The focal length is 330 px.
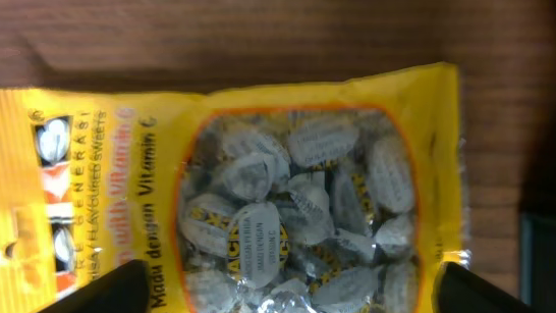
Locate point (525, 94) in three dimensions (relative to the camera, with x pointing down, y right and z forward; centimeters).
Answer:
(-2.5, 9.8, 12.6)

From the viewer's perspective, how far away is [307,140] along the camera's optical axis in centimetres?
10.8

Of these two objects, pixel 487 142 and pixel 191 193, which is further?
pixel 487 142

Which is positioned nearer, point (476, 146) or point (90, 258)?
point (90, 258)

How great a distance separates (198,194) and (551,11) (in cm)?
14.9

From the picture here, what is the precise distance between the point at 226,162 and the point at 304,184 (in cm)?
2.6

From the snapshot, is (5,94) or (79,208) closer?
(79,208)

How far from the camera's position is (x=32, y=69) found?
132 mm

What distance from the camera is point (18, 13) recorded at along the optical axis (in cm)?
13.1

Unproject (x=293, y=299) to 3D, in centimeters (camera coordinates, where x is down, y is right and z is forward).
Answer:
(4.5, 0.5, 10.3)

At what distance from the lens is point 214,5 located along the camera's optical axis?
128mm

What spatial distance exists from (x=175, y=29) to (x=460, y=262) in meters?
0.135

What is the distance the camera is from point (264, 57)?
12.8 centimetres

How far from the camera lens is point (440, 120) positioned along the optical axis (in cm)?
11.1

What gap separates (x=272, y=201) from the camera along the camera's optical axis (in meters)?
0.104

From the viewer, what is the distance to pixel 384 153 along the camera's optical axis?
0.108 metres

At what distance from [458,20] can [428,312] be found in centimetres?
10.8

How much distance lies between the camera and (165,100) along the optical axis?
10.9 centimetres

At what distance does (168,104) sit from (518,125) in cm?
13.2

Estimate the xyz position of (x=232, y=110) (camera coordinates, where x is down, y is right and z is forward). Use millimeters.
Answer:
(-15, -15, 110)

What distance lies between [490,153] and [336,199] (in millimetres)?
70
